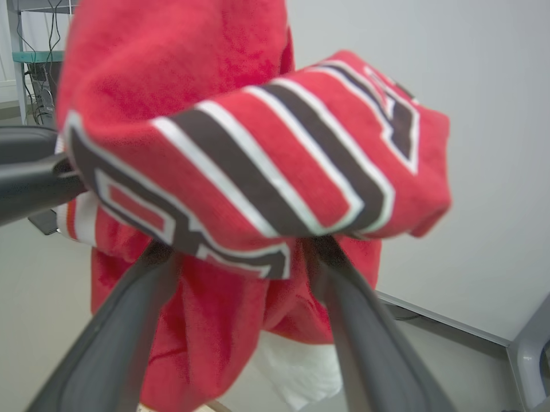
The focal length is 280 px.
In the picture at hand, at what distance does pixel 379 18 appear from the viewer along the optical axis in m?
0.484

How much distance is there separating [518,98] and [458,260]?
31.5 centimetres

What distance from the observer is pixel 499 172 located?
1.671 ft

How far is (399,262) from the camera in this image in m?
0.658

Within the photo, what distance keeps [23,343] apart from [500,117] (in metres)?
1.027

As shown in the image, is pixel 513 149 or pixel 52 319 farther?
pixel 52 319

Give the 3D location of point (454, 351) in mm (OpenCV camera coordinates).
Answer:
(417, 341, 679)

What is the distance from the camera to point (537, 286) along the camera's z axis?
1.832 ft

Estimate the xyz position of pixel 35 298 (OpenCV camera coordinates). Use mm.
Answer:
(-616, 240, 647)

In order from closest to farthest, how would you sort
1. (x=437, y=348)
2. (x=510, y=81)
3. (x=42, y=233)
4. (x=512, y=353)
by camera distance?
1. (x=510, y=81)
2. (x=512, y=353)
3. (x=437, y=348)
4. (x=42, y=233)

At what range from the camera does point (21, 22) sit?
1.261 meters

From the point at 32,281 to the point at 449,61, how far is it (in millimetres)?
1069

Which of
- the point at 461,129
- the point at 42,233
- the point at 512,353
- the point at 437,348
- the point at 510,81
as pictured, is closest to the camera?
the point at 510,81

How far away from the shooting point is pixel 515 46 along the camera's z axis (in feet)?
1.416

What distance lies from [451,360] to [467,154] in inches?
18.43

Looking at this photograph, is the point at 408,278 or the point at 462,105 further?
the point at 408,278

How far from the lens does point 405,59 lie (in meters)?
0.496

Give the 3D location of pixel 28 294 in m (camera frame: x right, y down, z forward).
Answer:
(-0.641, 0.232, 0.654)

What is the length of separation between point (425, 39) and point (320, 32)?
17.9 centimetres

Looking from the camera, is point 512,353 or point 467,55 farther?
point 512,353

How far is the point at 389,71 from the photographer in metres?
0.511

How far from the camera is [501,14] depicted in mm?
422

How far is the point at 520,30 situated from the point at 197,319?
58.7 cm
